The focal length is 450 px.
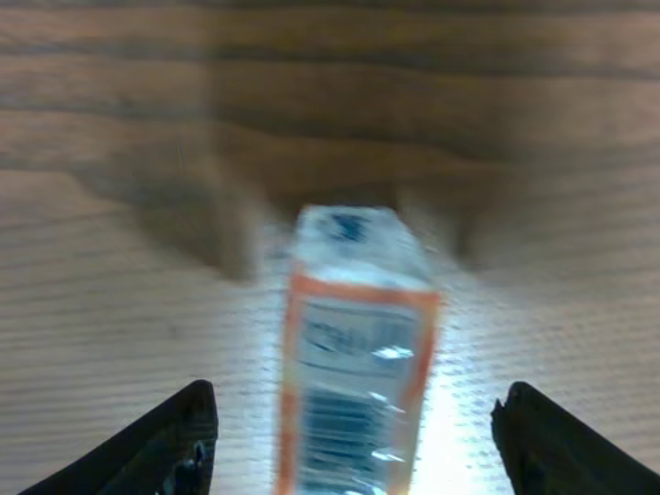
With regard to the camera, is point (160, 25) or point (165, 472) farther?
point (160, 25)

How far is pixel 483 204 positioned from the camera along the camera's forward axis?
0.11 meters

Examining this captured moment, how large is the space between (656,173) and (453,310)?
6.2 cm

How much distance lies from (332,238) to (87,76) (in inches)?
2.77

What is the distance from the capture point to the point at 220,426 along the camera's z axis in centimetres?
13.7

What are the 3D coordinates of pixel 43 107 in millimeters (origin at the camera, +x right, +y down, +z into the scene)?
(-70, -34, 112)

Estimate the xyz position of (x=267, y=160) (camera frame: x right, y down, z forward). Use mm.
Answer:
(-15, -22, 113)

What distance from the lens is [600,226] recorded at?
0.369 ft

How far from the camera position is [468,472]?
0.14 m

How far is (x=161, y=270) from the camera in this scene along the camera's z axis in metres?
0.12

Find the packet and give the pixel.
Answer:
(355, 359)

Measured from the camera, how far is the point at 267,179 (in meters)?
0.11

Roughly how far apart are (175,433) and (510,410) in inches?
2.54

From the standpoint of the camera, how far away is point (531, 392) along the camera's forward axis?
0.08 m

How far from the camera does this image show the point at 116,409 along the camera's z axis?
13.7 centimetres

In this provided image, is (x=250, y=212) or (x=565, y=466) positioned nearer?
(x=565, y=466)

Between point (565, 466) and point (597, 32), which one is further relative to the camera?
point (597, 32)
